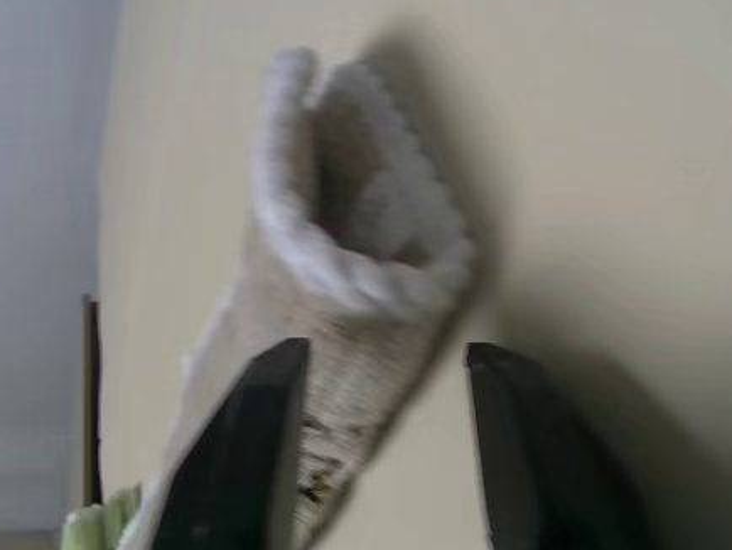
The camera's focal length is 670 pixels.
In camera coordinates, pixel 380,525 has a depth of 19 cm.
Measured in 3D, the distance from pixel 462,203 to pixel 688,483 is 8 cm.
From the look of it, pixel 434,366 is 17 cm from the camera.
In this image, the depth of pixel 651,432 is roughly 11 cm.
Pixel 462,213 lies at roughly 16 cm from the camera.
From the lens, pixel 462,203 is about 16 cm away.
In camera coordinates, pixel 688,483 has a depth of 10 cm.
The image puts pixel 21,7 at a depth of 135 cm.
